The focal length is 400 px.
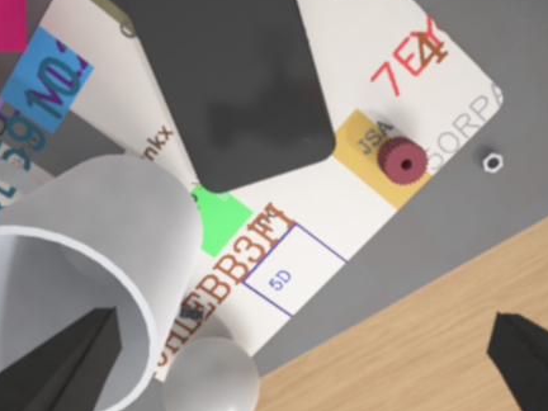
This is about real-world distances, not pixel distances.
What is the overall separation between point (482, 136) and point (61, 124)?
22.6 centimetres

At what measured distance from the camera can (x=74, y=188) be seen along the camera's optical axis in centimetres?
16.6

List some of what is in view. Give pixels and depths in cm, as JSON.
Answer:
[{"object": "phone", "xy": [230, 65], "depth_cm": 19.4}, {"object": "ball", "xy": [211, 388], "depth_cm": 21.5}, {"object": "nut", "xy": [494, 165], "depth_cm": 21.9}, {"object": "gear", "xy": [398, 152], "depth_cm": 19.9}, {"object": "mug", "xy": [64, 282], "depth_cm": 22.6}]

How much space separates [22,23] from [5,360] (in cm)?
15.5

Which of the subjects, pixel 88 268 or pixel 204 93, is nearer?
pixel 204 93

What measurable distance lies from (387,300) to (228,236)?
10.8 centimetres

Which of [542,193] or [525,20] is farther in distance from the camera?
[542,193]

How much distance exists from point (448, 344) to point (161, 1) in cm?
132.1

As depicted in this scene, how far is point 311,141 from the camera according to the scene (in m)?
0.207

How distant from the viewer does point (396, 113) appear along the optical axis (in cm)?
21.0

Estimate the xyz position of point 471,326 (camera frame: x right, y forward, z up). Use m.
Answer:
(0.602, 1.216, -0.370)

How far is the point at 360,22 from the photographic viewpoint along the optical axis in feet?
0.638

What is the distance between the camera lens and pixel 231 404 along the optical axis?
0.710 ft

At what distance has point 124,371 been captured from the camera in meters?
0.178

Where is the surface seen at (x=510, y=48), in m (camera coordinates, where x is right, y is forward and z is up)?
(0.119, 0.199, 0.079)

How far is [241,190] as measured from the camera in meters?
0.226

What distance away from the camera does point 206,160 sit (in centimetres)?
21.1
